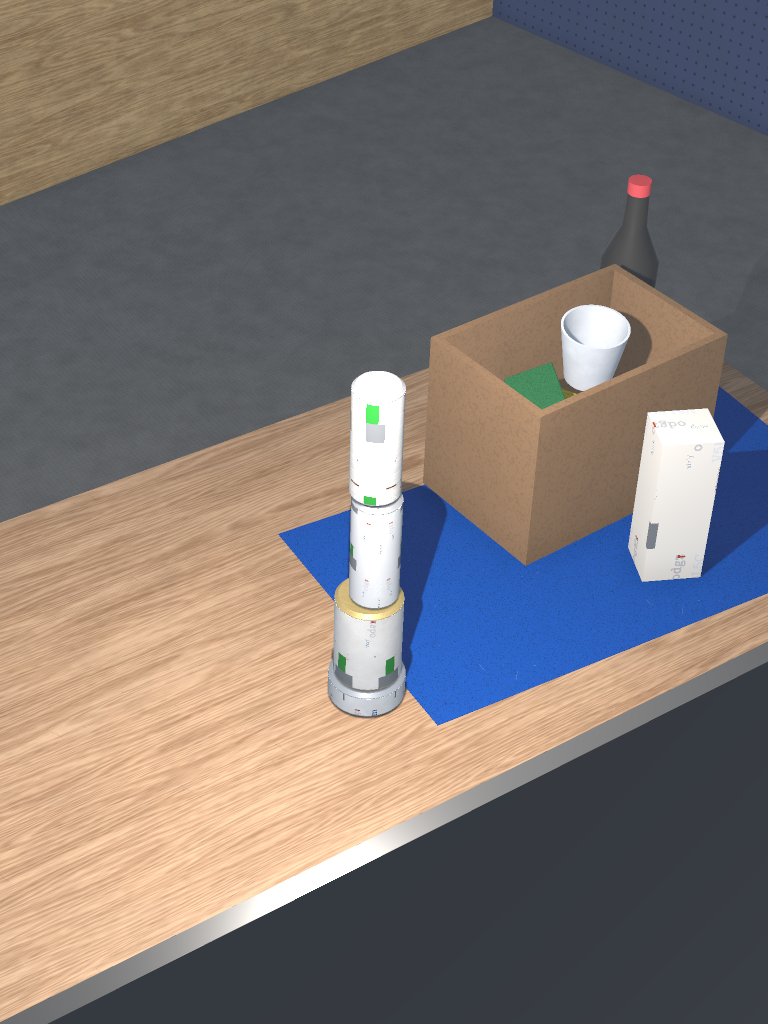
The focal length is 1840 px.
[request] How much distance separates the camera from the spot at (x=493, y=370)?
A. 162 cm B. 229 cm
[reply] B
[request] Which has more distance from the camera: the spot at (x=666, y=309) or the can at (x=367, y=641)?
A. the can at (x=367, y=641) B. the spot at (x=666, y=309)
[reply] B
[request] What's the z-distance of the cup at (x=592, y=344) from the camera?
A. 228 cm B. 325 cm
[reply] A
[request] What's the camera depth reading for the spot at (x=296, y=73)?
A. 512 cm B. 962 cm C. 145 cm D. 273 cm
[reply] A
